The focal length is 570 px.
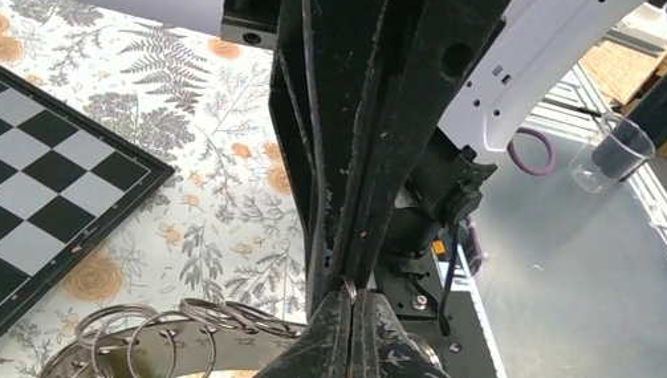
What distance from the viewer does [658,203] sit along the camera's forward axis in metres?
0.873

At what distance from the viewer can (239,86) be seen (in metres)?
0.682

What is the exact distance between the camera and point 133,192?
0.494m

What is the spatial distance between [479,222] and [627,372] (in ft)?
0.762

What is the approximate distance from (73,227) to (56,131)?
105mm

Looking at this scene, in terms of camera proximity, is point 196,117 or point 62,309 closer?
point 62,309

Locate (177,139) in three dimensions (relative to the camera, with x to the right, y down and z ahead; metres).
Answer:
(-0.155, -0.048, 0.585)

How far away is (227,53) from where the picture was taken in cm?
71.6

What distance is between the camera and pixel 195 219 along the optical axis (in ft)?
1.723

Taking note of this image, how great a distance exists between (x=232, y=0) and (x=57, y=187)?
0.348m

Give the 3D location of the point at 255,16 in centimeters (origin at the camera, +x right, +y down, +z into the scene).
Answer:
(-2.4, -5.3, 18.4)

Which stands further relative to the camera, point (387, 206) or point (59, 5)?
point (59, 5)

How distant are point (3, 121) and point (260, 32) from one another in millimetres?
400

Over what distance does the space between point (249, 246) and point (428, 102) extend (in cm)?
40.8

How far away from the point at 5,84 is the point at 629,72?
1521 mm

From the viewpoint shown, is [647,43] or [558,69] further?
[647,43]

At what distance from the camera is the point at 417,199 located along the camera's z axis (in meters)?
0.523

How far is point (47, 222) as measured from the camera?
44.5 cm

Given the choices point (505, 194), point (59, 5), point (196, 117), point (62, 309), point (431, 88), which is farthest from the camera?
point (505, 194)

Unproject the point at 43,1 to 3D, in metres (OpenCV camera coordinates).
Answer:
(-0.316, -0.203, 0.656)

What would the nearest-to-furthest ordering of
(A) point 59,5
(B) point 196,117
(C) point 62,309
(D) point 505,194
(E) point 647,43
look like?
(C) point 62,309 < (B) point 196,117 < (A) point 59,5 < (D) point 505,194 < (E) point 647,43

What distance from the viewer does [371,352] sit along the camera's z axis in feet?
0.319

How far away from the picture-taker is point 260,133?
25.13 inches
